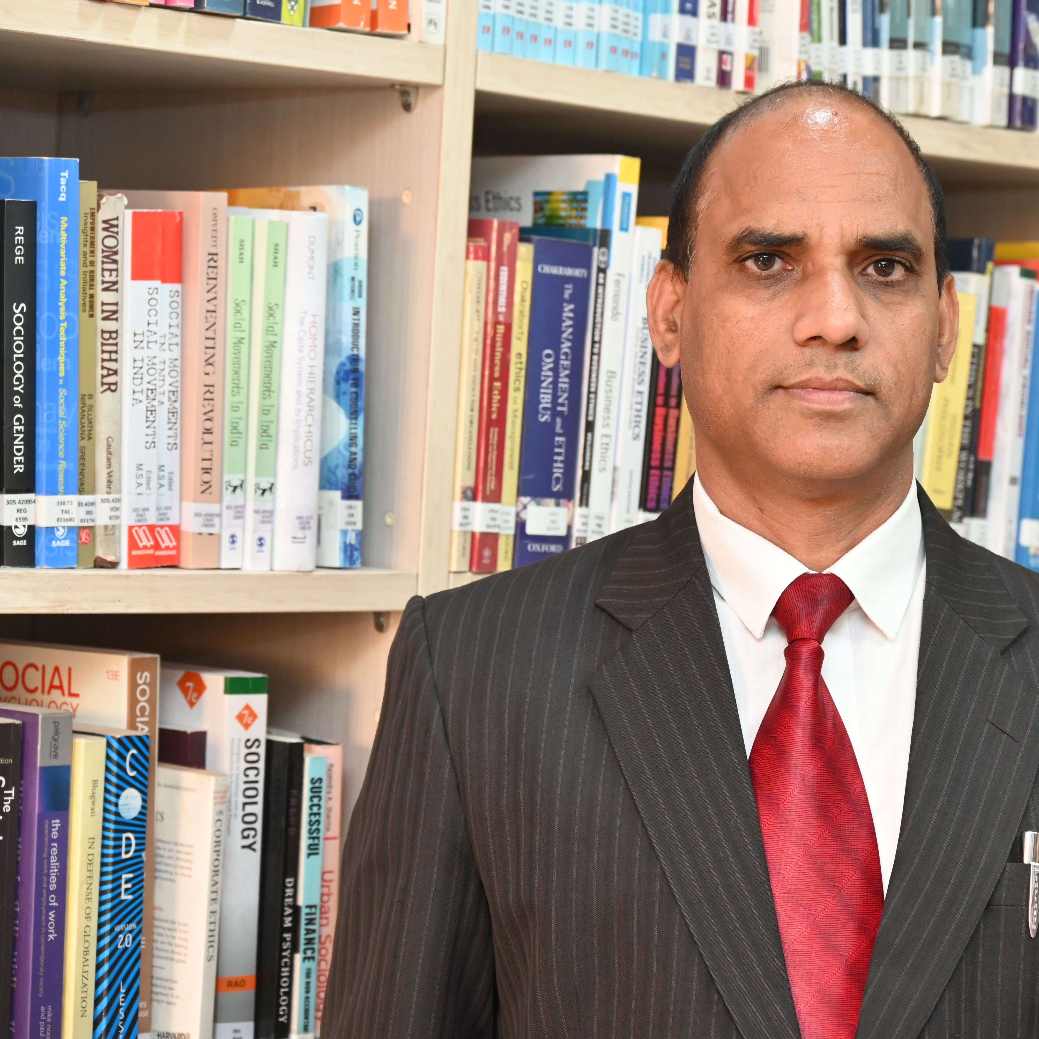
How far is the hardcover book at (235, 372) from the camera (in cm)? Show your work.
Edges: (240, 216), (231, 568)
Physical size ≈ 22.1 cm
Size in the image = √((240 - 231)² + (568 - 216)²) = 352 px
Focal length ≈ 3580 px
Distance from the camera = focal length · physical size / size in the image = 3580 · 22.1 / 352 = 224.8 cm
